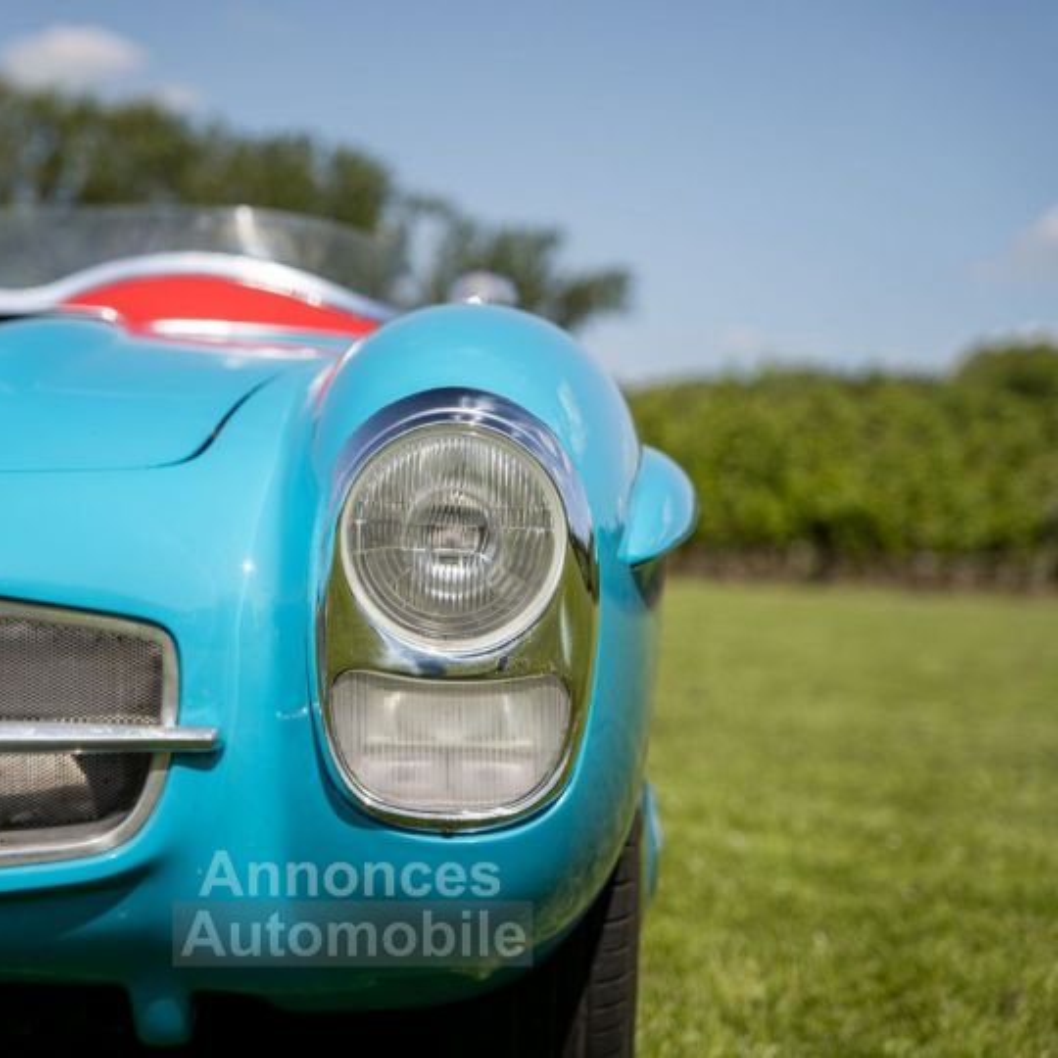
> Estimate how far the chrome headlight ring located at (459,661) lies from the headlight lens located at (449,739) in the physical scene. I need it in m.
about 0.07 m
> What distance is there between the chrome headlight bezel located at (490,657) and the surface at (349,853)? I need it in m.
about 0.20 m
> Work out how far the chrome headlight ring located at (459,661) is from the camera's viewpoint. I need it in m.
about 1.67 m
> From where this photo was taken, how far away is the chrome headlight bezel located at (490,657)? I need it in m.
about 1.67 m
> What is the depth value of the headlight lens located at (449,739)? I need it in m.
about 1.68 m
